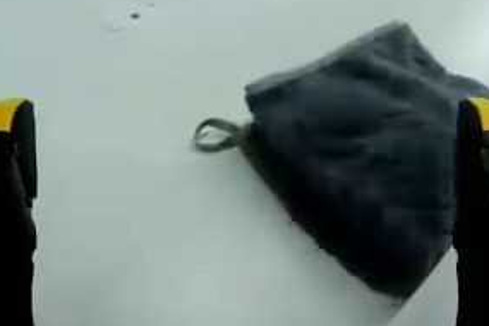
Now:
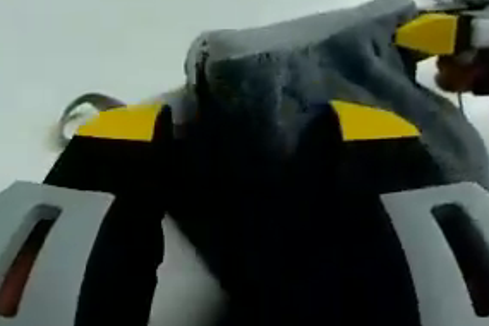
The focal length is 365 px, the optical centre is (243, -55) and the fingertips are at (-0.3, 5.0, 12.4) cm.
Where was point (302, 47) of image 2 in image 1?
[319, 69]
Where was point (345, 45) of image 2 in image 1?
[350, 60]
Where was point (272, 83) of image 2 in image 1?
[298, 97]
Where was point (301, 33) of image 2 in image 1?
[324, 53]
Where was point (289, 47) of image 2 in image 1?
[312, 71]
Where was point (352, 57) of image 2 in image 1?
[356, 65]
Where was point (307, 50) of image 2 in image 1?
[321, 70]
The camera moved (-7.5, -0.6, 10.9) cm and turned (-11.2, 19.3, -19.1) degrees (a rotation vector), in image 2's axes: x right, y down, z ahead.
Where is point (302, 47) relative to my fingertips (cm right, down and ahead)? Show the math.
Same point in image 1: (319, 69)
Lens distortion: small
Corrected for the turn = (319, 69) rotated by (11.2, -19.3, 19.1) degrees = (165, -9)
Disparity in x = 165 - 302 = -137 px
Pixels from centre = 165 - 243 = -78 px
Depth = (focal length · move right - pixels from centre · move ahead) / disparity = (365 · (-7.5) - (-78) · 10.9) / (-137) = (-2737.5 - (-850.2)) / (-137) = -1887.3 / (-137) = 13.8 cm
Right of the camera ≈ 2.3 cm
Down from the camera ≈ 4.0 cm
From the fingertips = (right, down, depth) - fingertips = (2.3, 4.0, 13.8) - (-0.3, 5.0, 12.4) = (2.6, -1.0, 1.4) cm
Is that point where the fingertips would close? maybe
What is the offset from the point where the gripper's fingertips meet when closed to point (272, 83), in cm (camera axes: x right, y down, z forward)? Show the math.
Same point in image 1: (298, 97)
Lens distortion: large, but it has little effect on this depth
Corrected for the turn = (298, 97) rotated by (11.2, -19.3, 19.1) degrees = (136, 11)
Disparity in x = 136 - 272 = -136 px
Pixels from centre = 136 - 243 = -107 px
Depth = (focal length · move right - pixels from centre · move ahead) / disparity = (365 · (-7.5) - (-107) · 10.9) / (-136) = (-2737.5 - (-1166.3)) / (-136) = -1571.2 / (-136) = 11.6 cm
Right of the camera ≈ 1.0 cm
Down from the camera ≈ 4.6 cm
From the fingertips = (right, down, depth) - fingertips = (1.0, 4.6, 11.6) - (-0.3, 5.0, 12.4) = (1.3, -0.4, -0.8) cm
Is that point where the fingertips would close? yes
